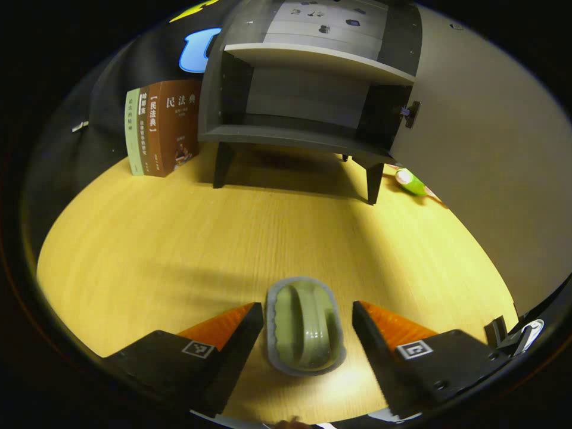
For the wooden table at pixel x=165, y=250 versus the dark cabinet at pixel x=308, y=134, the deeper object is the dark cabinet.
By my estimate, pixel x=320, y=271 is 24.6cm from the camera.
The nearer to the camera, of pixel x=368, y=242 and pixel x=349, y=86, is pixel x=368, y=242.
The distance from the camera to pixel x=214, y=161 exceeds that to pixel x=429, y=115 by 27.7cm.
Pixel x=415, y=332 lies at roughly 7.3cm from the camera.
The camera is separated from pixel x=221, y=93 by 28.2cm.
The distance of pixel x=320, y=271 from the wooden table at pixel x=165, y=250 is about 22.8cm.
